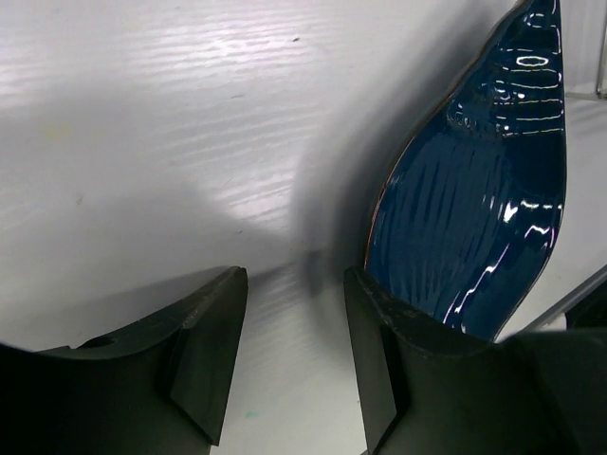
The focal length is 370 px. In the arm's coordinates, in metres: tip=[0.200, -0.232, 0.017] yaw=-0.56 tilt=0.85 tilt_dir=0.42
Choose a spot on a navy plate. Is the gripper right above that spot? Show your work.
Navy plate: pixel (467, 218)
Where the gripper would land: (279, 267)
Offset right in the image ≈ 0.100 m
Offset up in the image ≈ 0.013 m
Image right, in the arm's axes = (cos(yaw), sin(yaw)) = (cos(-0.56), sin(-0.56)) = (0.847, -0.531)
Image up, in the arm's axes = (-sin(yaw), cos(yaw)) = (0.531, 0.847)
Move = offset right × image right + offset up × image up = 0.100 × (0.847, -0.531) + 0.013 × (0.531, 0.847) = (0.092, -0.042) m
Target = tip + move = (0.200, -0.232) + (0.092, -0.042) = (0.292, -0.274) m
Length of the move = √(0.092² + (-0.042)²) = 0.101 m
Lined up (within 0.02 m)? 0.101 ≥ 0.02, so no
